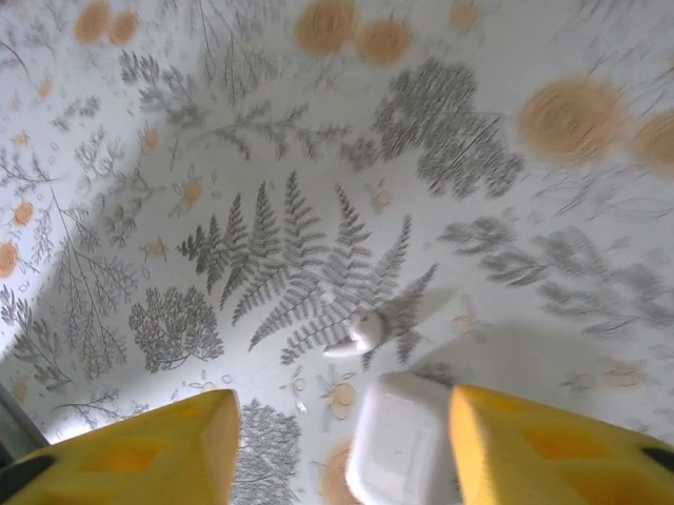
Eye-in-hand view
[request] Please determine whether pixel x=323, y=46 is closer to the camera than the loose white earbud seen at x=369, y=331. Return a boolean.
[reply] False
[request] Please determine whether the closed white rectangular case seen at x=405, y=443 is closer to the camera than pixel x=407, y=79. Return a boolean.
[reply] True
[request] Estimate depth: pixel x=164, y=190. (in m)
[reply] 0.269 meters.
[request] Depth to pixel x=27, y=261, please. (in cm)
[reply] 31.1 centimeters.
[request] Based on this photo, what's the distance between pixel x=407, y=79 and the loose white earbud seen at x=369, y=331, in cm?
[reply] 13.3 centimeters.
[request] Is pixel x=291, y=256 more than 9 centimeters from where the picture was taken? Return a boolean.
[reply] True
